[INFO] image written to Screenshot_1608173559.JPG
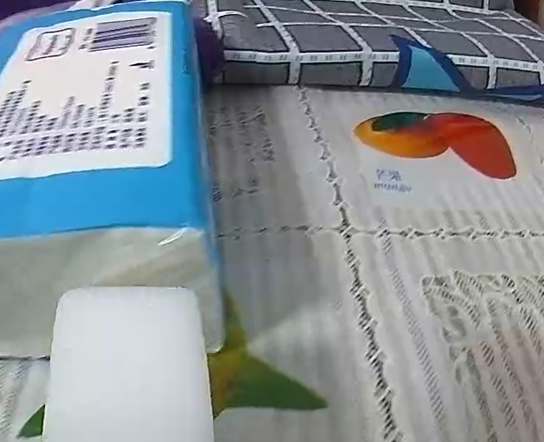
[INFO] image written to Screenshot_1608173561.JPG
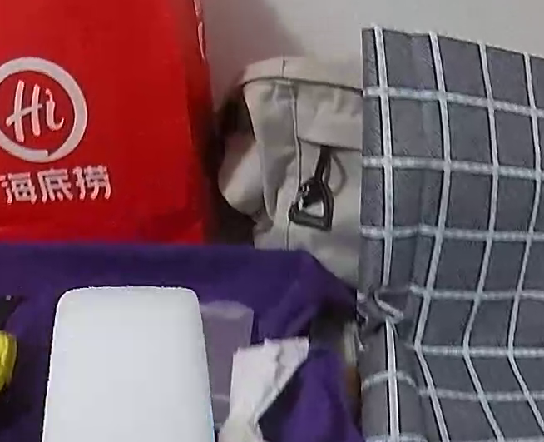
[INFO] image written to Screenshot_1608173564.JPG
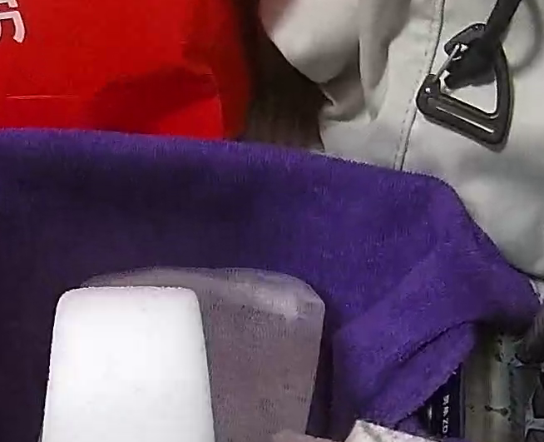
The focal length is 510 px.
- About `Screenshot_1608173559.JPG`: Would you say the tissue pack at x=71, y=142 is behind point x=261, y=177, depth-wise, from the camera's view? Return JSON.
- {"result": false}
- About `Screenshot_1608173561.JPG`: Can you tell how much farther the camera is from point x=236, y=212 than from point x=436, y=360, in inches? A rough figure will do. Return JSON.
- {"result_in": 5}
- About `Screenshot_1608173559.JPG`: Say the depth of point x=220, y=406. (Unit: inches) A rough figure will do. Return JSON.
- {"result_in": 5}
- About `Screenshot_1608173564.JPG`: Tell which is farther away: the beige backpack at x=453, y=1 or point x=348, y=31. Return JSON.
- {"result": "point x=348, y=31"}
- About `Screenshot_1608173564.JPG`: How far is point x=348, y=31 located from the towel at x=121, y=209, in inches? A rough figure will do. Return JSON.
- {"result_in": 4}
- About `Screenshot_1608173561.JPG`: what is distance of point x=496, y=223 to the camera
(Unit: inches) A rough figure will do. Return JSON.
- {"result_in": 13}
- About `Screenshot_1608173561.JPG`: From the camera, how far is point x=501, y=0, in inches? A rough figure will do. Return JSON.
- {"result_in": 17}
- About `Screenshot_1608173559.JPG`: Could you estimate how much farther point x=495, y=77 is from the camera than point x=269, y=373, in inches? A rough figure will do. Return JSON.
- {"result_in": 5}
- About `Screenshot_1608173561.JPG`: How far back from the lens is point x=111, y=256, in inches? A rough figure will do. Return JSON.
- {"result_in": 16}
